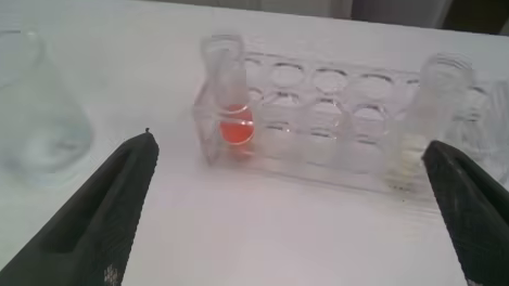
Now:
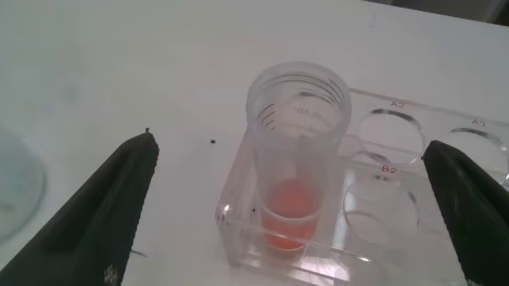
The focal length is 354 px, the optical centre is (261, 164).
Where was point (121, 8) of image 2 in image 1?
[131, 29]
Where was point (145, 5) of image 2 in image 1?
[148, 26]
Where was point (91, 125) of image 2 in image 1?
[118, 99]
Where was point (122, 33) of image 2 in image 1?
[133, 44]
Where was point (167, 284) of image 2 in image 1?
[171, 178]
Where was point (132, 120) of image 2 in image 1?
[144, 94]
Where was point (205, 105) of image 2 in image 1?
[191, 82]
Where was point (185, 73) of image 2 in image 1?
[176, 65]
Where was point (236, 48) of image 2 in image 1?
[209, 47]
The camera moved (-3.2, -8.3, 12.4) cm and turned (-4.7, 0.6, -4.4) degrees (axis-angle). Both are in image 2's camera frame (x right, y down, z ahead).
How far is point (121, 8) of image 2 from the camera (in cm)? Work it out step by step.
In image 1: (131, 29)
Lens distortion: small
With the camera's turn undone = (131, 29) rotated by (4.7, -0.6, 4.4) degrees = (134, -16)
Shift in y = -16 - 8 = -24 px
Pixels from centre = -16 - 164 = -180 px
Depth = (focal length * move down - pixels from centre * move ahead) / shift = (354 * (-8.3) - (-180) * 12.4) / (-24) = (-2938.2 - (-2232)) / (-24) = -706.2 / (-24) = 29.4 cm
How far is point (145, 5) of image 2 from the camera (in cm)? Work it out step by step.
In image 1: (148, 26)
Lens distortion: small
With the camera's turn undone = (148, 26) rotated by (4.7, -0.6, 4.4) degrees = (152, -18)
Shift in y = -18 - 5 = -23 px
Pixels from centre = -18 - 164 = -182 px
Depth = (focal length * move down - pixels from centre * move ahead) / shift = (354 * (-8.3) - (-182) * 12.4) / (-23) = (-2938.2 - (-2256.8)) / (-23) = -681.4 / (-23) = 29.6 cm
